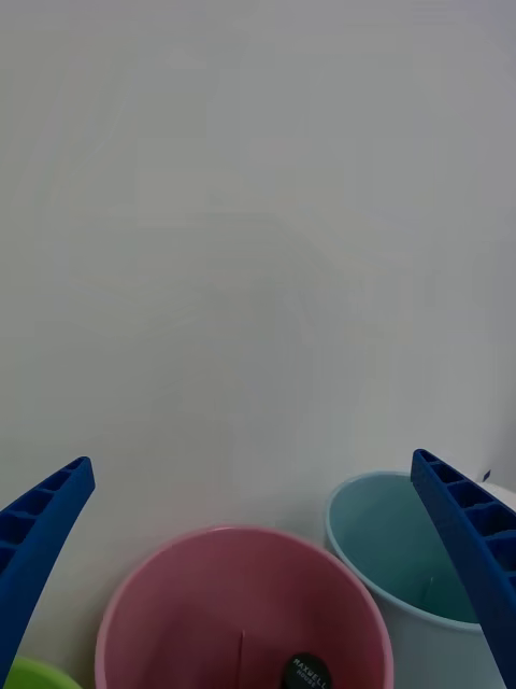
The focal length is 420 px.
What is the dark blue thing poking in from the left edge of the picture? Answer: A gripper finger
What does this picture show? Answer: It shows a gripper's blue fingers on either side of a view of colourful round containers against a plain pale wall.
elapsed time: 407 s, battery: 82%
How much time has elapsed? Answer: 407 s
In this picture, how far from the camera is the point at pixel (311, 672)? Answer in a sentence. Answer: Looking through the camera, the point at pixel (311, 672) is about 277 millimeters away.
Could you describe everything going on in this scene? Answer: A pink round container and a pale blue one stand side by side in front of a plain, light-coloured wall, with a bit of something bright green in the lower left corner. A dark round object with pale lettering is inside the pink container. Two dark blue gripper fingers reach in from the left and right edges.
